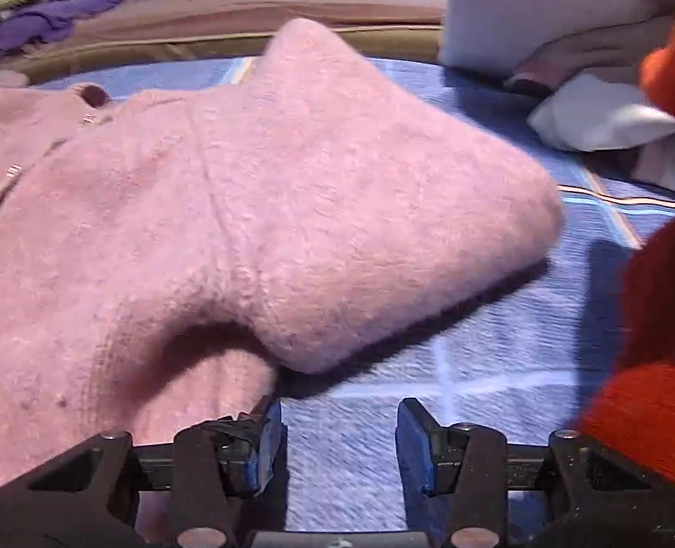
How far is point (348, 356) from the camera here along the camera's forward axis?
0.191 meters

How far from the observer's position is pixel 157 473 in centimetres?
8.5

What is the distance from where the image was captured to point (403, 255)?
0.586 ft

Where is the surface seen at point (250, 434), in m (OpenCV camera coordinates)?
(-0.019, 0.034, 0.095)

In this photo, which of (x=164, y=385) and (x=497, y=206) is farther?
(x=497, y=206)

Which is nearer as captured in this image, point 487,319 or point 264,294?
point 264,294

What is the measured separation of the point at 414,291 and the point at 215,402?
0.085 m

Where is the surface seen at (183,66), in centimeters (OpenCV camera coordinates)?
(-18.9, -25.7, 51.2)

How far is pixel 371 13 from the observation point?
93.5 cm

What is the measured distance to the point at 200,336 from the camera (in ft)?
0.525

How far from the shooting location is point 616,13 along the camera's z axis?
0.315 meters

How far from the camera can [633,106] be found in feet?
1.043

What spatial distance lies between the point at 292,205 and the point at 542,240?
0.124 metres

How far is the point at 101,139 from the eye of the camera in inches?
9.59

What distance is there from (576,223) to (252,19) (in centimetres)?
87.8

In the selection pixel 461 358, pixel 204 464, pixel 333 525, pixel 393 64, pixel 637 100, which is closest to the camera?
pixel 204 464

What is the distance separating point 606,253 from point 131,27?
1.019 meters

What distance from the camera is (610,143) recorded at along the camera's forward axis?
1.128 ft

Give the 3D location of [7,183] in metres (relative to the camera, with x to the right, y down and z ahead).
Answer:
(-0.202, -0.058, 0.230)

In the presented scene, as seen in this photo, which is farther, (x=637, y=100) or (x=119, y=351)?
(x=637, y=100)

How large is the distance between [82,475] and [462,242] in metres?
0.163

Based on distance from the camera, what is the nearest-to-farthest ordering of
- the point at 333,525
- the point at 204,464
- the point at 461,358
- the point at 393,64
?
the point at 204,464 < the point at 333,525 < the point at 461,358 < the point at 393,64

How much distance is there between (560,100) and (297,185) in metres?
0.318
